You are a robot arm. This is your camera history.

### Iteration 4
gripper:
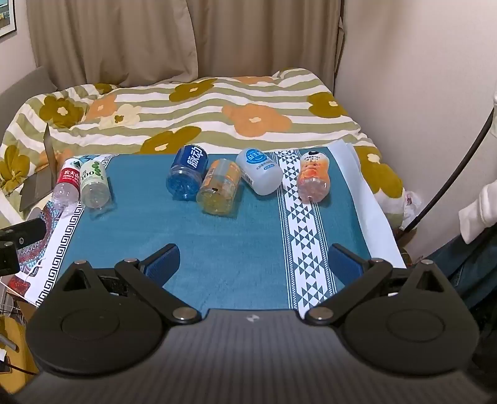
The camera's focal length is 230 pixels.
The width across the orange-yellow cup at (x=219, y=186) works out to 5.9 cm.

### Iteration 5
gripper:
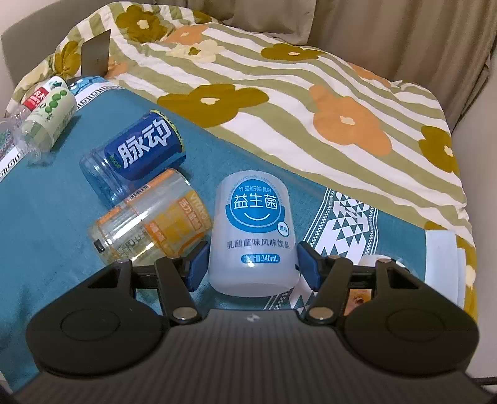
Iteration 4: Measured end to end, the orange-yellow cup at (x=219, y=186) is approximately 9.5 cm.
